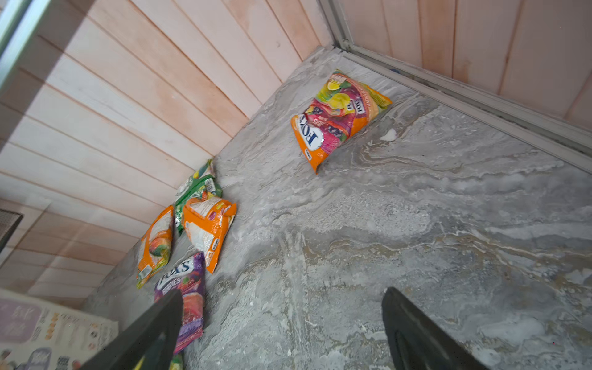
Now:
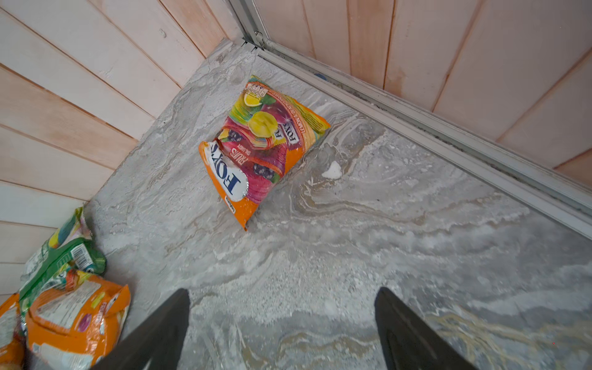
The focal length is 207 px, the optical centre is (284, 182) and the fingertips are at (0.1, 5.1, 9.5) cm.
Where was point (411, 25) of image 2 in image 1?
[470, 21]
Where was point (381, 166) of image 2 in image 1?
[431, 131]
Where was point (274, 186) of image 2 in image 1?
[341, 145]
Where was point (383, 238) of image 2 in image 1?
[422, 181]
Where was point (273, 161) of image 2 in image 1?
[342, 125]
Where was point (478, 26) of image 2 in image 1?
[521, 16]
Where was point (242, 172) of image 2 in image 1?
[320, 130]
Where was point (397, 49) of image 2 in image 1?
[461, 41]
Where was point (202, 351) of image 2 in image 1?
[276, 245]
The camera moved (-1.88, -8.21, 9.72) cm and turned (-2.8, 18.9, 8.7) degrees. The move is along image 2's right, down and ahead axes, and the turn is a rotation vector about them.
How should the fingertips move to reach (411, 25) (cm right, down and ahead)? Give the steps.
In image 1: (470, 21)
Lens distortion: small
Corrected for the turn = (470, 21) rotated by (2.8, -18.9, -8.7) degrees = (355, 18)
Shift in x = 355 - 411 = -56 px
Pixels from centre = 355 - 284 = 71 px
Depth = (focal length * move right - pixels from centre * move ahead) / shift = (207 * (-1.88) - 71 * 9.72) / (-56) = (-389.16 - 690.12) / (-56) = -1079.28 / (-56) = 19.3 cm
Right of the camera ≈ 12.0 cm
Down from the camera ≈ -13.7 cm
From the fingertips = (right, down, depth) - fingertips = (12.0, -13.7, 19.3) - (0.1, 5.1, 9.5) = (11.9, -18.8, 9.8) cm
Between the fingers? no
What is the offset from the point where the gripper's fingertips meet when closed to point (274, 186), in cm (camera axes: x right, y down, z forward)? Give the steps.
In image 1: (341, 145)
Lens distortion: small, but non-square pixels can throw off triangulation
Depth ≈ 23.7 cm
Right of the camera = (x - centre x) * depth / focal length = (274 - 284) * 23.7 / 207 = -1.1 cm
Down from the camera = (y - centre y) * depth / focal length = (186 - 182) * 23.7 / 207 = 0.5 cm
From the fingertips = (right, down, depth) - fingertips = (-1.1, 0.5, 23.7) - (0.1, 5.1, 9.5) = (-1.2, -4.6, 14.2) cm
Between the fingers? no
